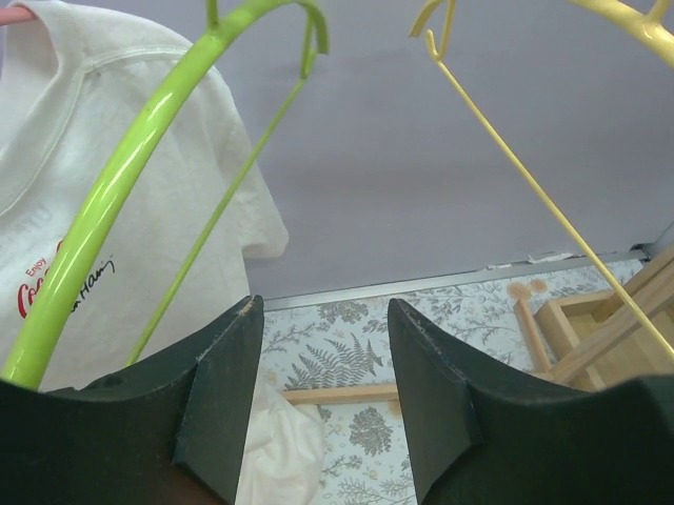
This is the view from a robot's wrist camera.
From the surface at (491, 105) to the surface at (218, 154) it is 0.32 meters.
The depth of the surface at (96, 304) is 0.28 meters.
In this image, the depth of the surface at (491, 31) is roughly 0.41 meters.
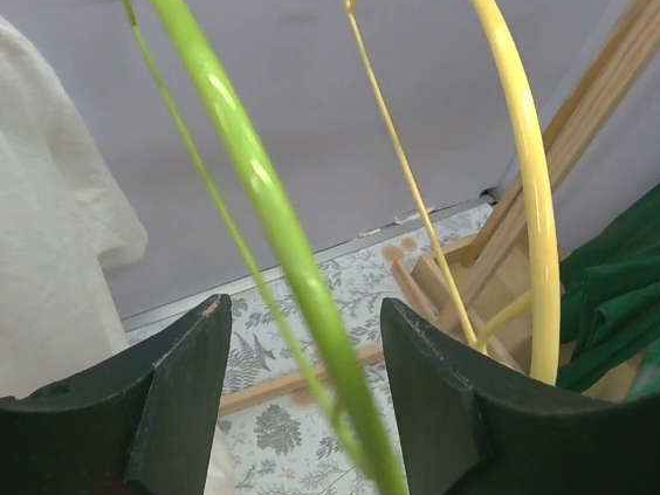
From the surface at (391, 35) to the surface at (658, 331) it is 0.42 meters.
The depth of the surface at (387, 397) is 0.63 meters.
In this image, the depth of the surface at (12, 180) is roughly 0.28 meters.
